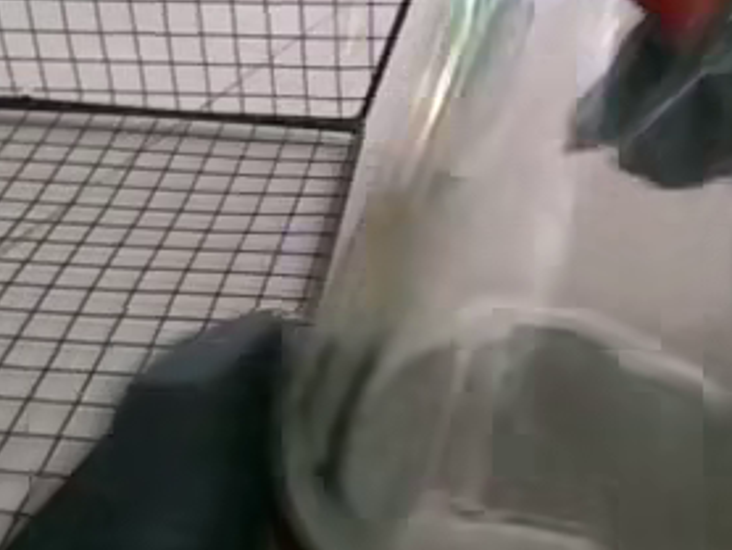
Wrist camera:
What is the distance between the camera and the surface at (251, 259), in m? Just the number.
0.315
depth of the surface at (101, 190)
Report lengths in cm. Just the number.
35.4
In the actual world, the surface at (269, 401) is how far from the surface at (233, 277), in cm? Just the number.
21.8
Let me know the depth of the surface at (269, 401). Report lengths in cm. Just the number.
9.0
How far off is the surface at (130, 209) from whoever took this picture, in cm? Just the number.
34.2
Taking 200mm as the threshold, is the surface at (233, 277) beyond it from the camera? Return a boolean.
true
